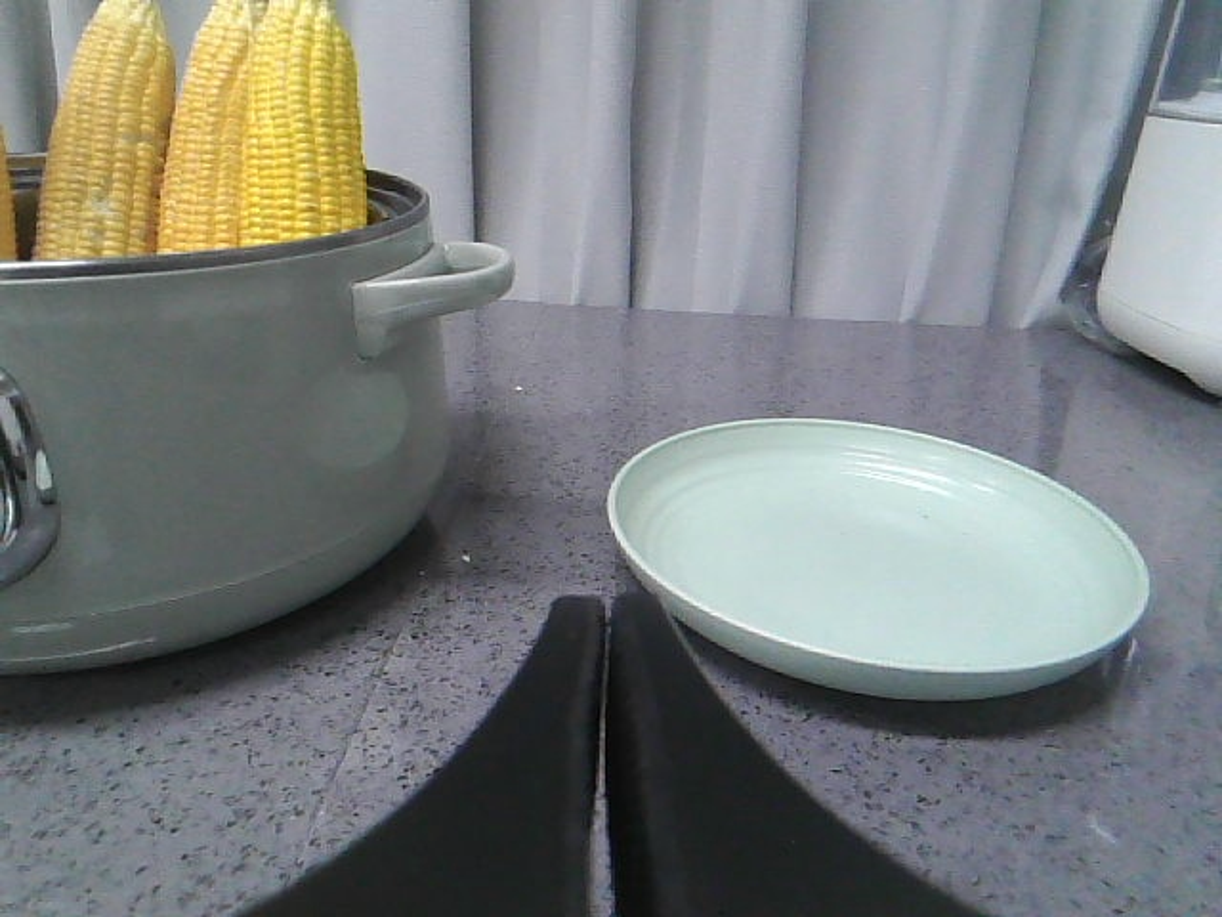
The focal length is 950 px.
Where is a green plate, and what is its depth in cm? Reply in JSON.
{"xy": [863, 558], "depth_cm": 38.5}
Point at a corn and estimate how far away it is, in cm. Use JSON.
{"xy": [117, 106], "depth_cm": 39.4}
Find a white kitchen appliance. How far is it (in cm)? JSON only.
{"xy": [1159, 287], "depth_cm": 61.5}
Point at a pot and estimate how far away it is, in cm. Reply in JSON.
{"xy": [222, 419], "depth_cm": 27.2}
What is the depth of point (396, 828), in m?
0.069
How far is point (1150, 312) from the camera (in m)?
0.623
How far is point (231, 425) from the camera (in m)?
0.274
